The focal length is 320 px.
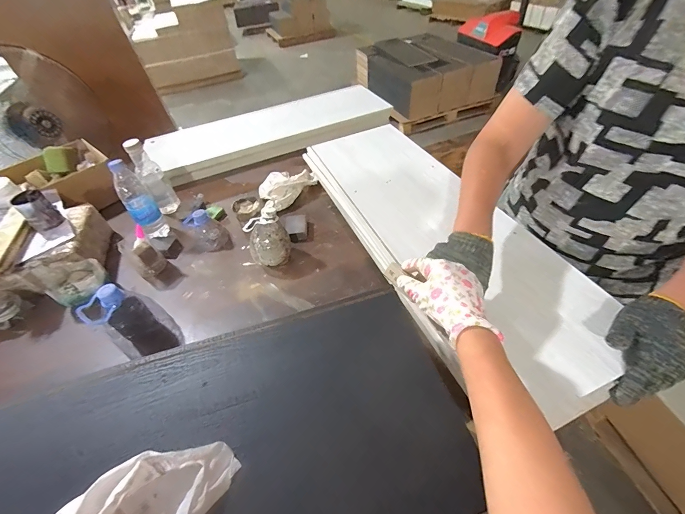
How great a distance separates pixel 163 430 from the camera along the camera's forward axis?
38.6 centimetres

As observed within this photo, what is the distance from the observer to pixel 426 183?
811 millimetres

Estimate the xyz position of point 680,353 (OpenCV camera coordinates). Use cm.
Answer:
(45.6, 13.0, 43.2)

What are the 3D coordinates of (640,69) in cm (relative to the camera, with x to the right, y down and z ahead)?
(40.1, -25.3, 43.2)

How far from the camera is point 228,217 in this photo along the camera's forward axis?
2.907ft

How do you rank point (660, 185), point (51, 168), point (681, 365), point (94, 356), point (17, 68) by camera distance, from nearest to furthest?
point (681, 365) → point (660, 185) → point (94, 356) → point (51, 168) → point (17, 68)

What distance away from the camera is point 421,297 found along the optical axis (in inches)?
15.59

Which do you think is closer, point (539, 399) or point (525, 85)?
point (539, 399)

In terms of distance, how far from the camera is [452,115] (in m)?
2.611

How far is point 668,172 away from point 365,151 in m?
0.612

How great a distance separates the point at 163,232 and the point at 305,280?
17.13 inches

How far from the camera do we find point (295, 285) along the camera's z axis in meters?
0.710

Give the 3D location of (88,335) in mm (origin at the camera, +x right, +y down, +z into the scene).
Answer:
(-537, 166, 678)

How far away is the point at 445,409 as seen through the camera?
1.856 ft

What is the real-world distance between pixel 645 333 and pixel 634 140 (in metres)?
0.275

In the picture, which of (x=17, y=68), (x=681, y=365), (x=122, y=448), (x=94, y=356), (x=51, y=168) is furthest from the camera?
(x=17, y=68)

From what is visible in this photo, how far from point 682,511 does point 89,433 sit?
1480 mm

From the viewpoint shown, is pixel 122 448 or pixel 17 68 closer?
pixel 122 448

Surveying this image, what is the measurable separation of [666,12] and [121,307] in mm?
932

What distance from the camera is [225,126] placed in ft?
3.836

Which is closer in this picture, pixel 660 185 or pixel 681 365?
pixel 681 365

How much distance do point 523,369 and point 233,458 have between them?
40.5 cm

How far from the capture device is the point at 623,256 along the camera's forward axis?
56.8 centimetres
